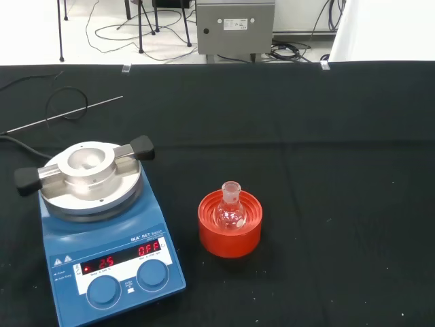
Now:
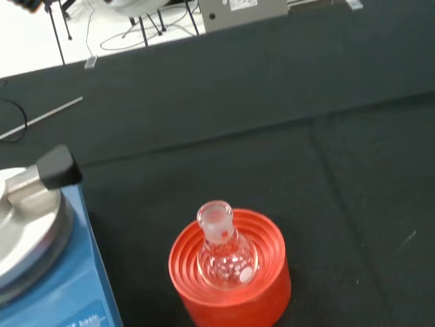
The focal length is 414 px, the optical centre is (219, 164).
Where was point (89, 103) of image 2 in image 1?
[126, 101]
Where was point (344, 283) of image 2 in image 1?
[289, 239]
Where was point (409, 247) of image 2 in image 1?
[326, 226]
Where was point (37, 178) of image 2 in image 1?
[133, 152]
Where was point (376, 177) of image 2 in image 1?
[315, 186]
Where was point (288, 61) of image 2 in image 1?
[273, 101]
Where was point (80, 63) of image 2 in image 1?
[118, 67]
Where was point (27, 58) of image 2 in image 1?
[23, 30]
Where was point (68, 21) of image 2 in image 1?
[66, 1]
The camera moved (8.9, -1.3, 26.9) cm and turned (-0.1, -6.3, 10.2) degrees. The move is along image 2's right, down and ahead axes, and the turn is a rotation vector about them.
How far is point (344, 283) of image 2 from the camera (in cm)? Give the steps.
Same point in image 1: (289, 239)
Lens distortion: small
With the camera's turn undone = (289, 239) rotated by (0.1, 6.3, -10.2) degrees = (349, 222)
Shift in y = 222 - 283 = -61 px
Pixels from centre = 222 - 164 = 58 px
Depth = (focal length · move down - pixels from centre · move ahead) / shift = (414 · (-1.3) - 58 · 26.9) / (-61) = (-538.2 - 1560.2) / (-61) = -2098.4 / (-61) = 34.4 cm
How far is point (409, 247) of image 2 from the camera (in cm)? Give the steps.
Same point in image 1: (326, 226)
Lens distortion: small
With the camera's turn undone = (326, 226) rotated by (0.1, 6.3, -10.2) degrees = (386, 203)
Shift in y = 203 - 247 = -44 px
Pixels from centre = 203 - 164 = 39 px
Depth = (focal length · move down - pixels from centre · move ahead) / shift = (414 · (-1.3) - 39 · 26.9) / (-44) = (-538.2 - 1049.1) / (-44) = -1587.3 / (-44) = 36.1 cm
